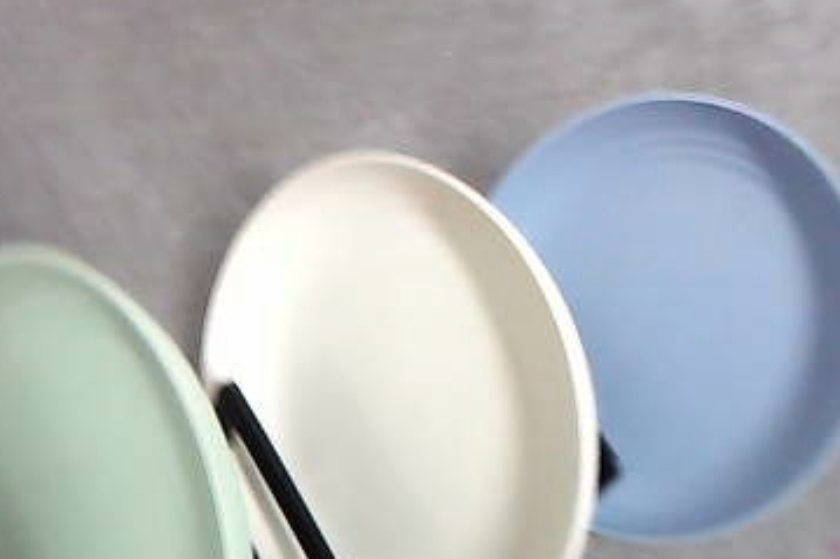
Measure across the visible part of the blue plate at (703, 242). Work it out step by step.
Real span ≈ 18.8 cm
Opposite edges: (645, 99), (772, 508)
Apparent span = √((772 − 645)² + (508 − 99)²) = 428 px
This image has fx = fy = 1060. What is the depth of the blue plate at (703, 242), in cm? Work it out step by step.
Depth = focal length × real span / apparent span = 1060 × 18.8 / 428 = 46.6 cm
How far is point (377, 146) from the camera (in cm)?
62.9
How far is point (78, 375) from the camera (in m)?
0.364
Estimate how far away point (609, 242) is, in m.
0.499
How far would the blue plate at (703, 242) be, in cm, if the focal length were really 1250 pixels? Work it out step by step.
Depth = focal length × real span / apparent span = 1250 × 18.8 / 428 = 54.9 cm
